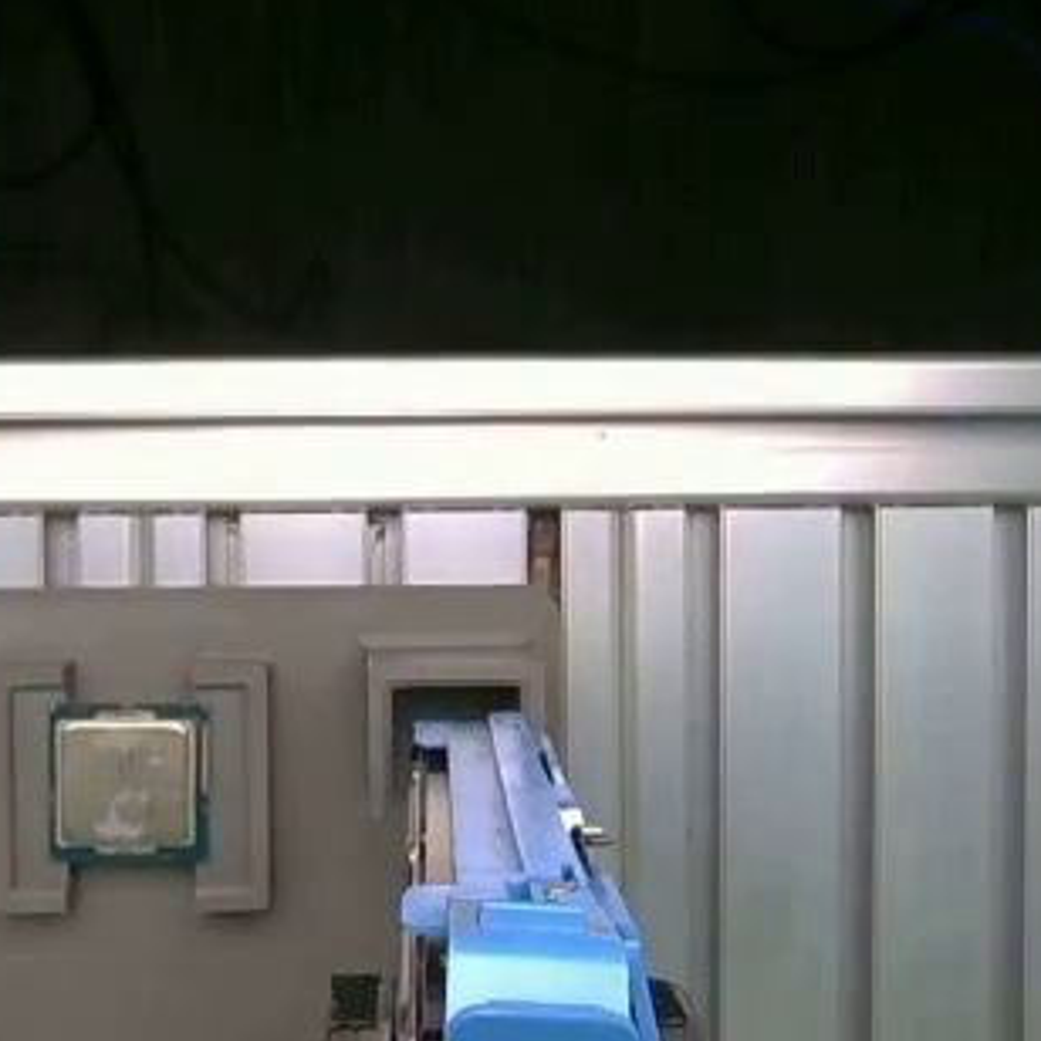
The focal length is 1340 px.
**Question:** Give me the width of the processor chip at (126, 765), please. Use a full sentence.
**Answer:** The processor chip at (126, 765) is roughly 3.5 centimetres across.

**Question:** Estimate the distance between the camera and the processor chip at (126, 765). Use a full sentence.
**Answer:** The distance between the lens and the processor chip at (126, 765) is 31.1 centimetres.

